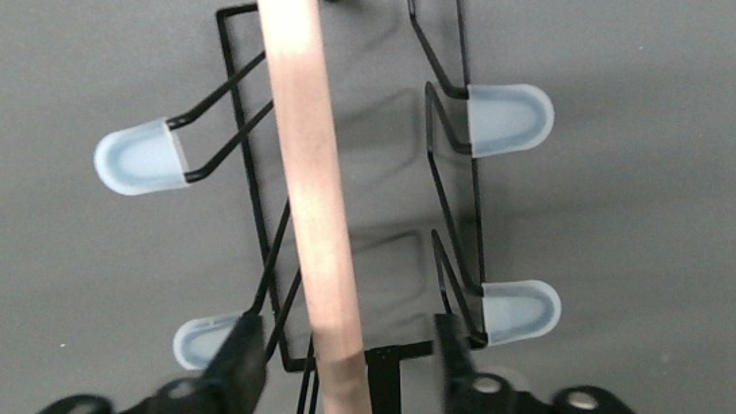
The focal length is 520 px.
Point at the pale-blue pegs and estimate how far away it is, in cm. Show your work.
Pixel: (507, 120)
Opposite edges: (468, 121), (553, 119)
Apparent size = √((553 - 468)² + (121 - 119)²) = 85 px
Real size ≈ 2.4 cm
Depth = focal length × real size / apparent size = 520 × 2.4 / 85 = 14.7 cm
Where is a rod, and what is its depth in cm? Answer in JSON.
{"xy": [302, 108], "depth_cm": 12.2}
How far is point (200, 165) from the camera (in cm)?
30.8
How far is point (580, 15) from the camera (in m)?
0.288
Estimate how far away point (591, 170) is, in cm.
31.1
